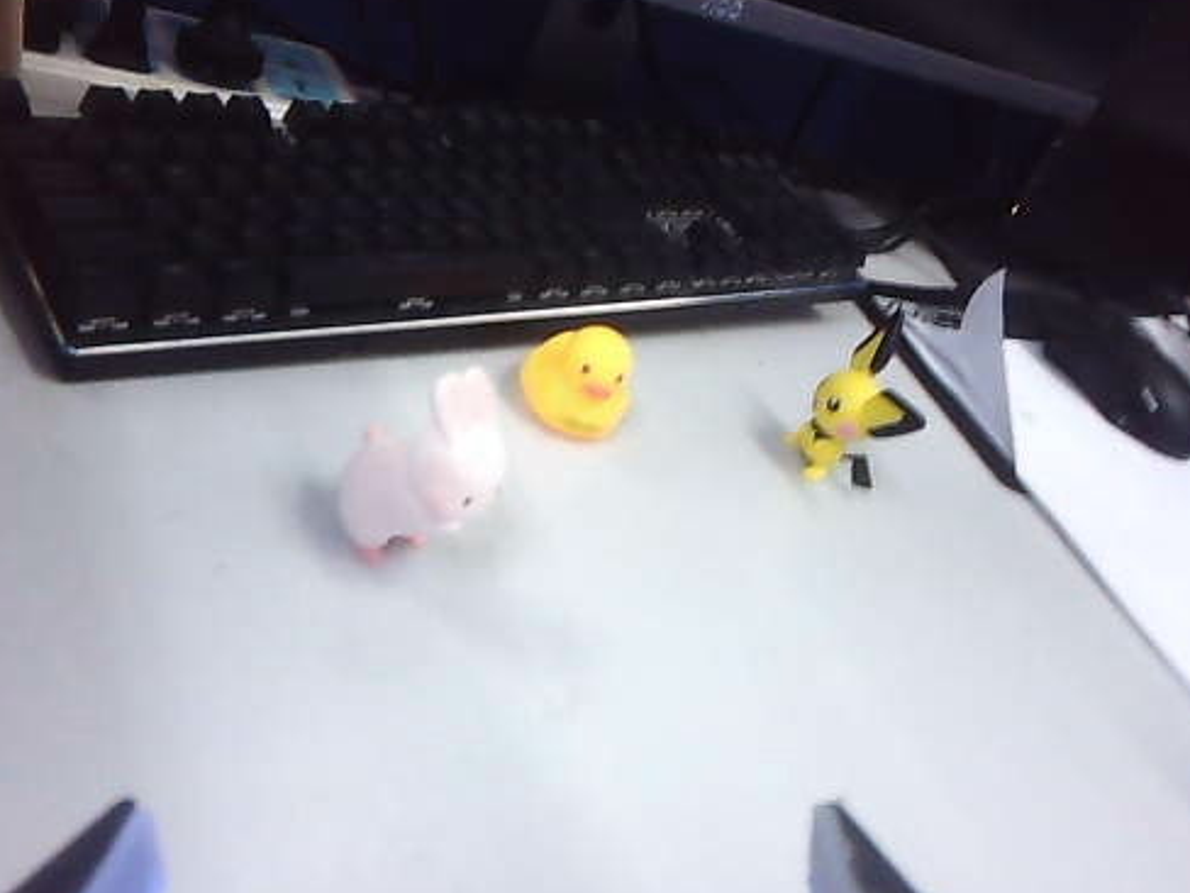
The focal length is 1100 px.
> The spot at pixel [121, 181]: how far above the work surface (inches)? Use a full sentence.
Measured up from the work surface, the spot at pixel [121, 181] is at 1.4 inches.
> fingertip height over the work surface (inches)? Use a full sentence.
The tool tip's height over the work surface is 6.4 inches.
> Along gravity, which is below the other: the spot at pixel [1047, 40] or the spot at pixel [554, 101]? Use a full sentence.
The one that's lower is the spot at pixel [554, 101].
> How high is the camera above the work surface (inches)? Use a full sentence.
The lens's height over the work surface is 9.6 inches.
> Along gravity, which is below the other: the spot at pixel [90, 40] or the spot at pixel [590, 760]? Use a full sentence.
The one that's lower is the spot at pixel [590, 760].
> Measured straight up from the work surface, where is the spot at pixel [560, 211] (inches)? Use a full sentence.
Relative to the work surface, the height of the spot at pixel [560, 211] is 1.6 inches.
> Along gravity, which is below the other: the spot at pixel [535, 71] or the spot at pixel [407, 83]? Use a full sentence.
Of the spot at pixel [535, 71] and the spot at pixel [407, 83], the spot at pixel [407, 83] is lower.
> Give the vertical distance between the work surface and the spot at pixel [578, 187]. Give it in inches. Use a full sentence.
Relative to the work surface, the height of the spot at pixel [578, 187] is 1.7 inches.
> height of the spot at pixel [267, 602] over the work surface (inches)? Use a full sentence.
The spot at pixel [267, 602] is 0.0 inches above the work surface.
